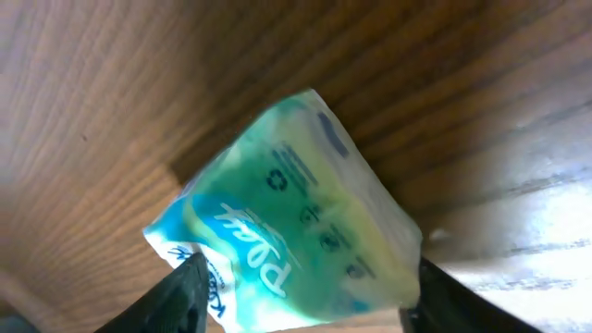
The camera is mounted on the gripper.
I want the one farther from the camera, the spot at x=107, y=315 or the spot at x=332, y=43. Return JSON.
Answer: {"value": "spot at x=107, y=315"}
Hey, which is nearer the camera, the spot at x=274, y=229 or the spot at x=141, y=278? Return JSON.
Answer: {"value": "spot at x=274, y=229"}
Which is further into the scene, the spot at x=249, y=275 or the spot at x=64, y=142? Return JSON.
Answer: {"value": "spot at x=64, y=142"}
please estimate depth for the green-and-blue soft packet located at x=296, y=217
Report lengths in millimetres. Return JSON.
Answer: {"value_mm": 75}
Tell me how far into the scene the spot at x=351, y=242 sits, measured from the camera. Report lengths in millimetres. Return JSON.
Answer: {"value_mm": 72}
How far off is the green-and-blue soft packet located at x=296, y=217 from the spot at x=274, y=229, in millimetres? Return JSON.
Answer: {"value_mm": 8}
